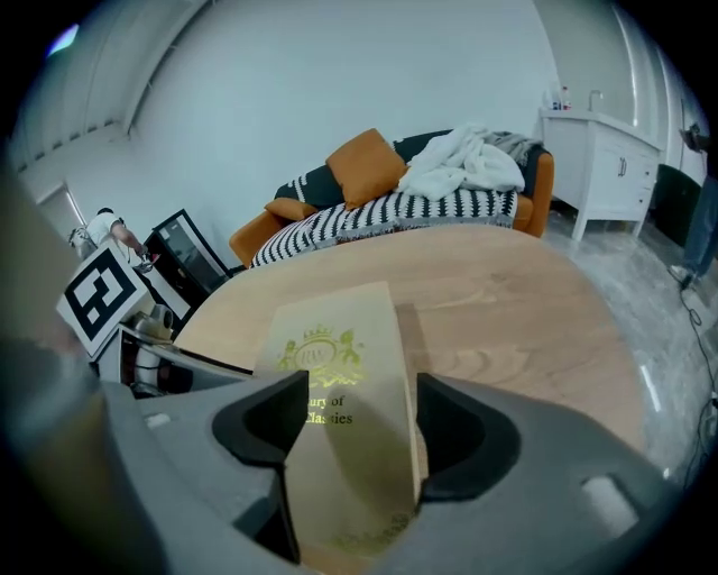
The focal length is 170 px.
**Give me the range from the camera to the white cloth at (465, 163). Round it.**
0.57 m

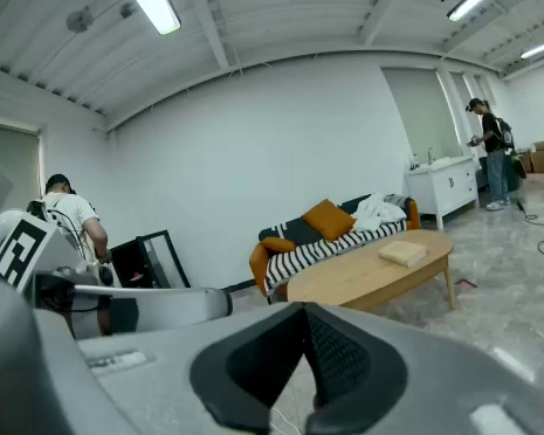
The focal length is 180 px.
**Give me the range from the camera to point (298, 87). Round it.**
1.92 m

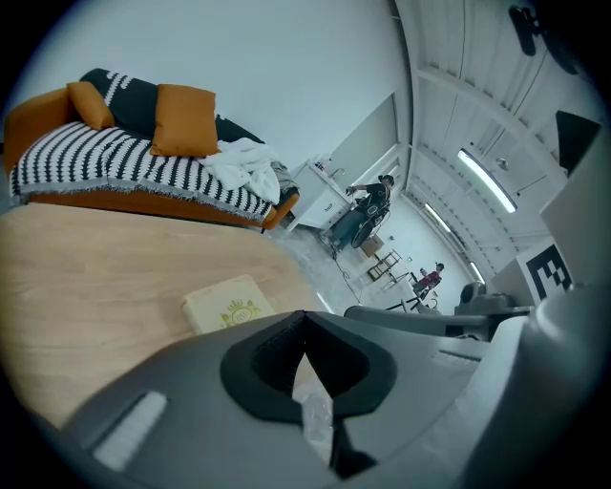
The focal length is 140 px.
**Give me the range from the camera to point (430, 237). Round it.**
3.50 m

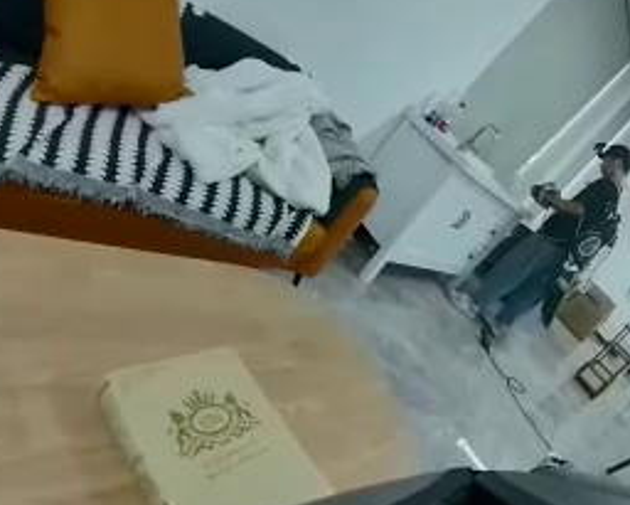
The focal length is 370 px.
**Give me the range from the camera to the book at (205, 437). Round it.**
0.36 m

